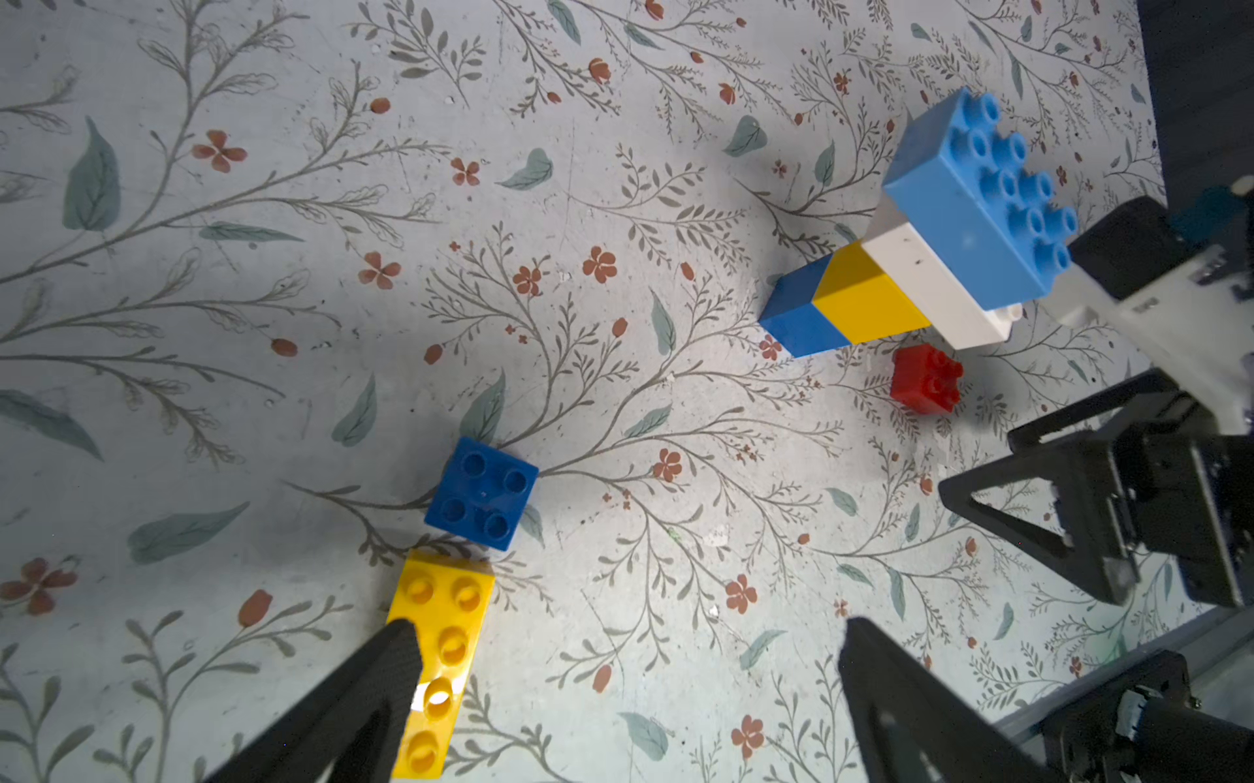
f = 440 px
If the robot collected items in top-down order as shown in the photo, which of the small blue square brick at (x=485, y=485) or the yellow block at (x=859, y=300) would be collected earlier? the yellow block
If the picture loses rows of pixels from its bottom, does the yellow block at (x=859, y=300) outlast the small blue square brick at (x=485, y=485)? yes
From the camera's view, does putting your hand on the right side of the yellow block at (x=859, y=300) and pushing move the yellow block at (x=859, y=300) toward the small blue square brick at (x=485, y=485)? yes
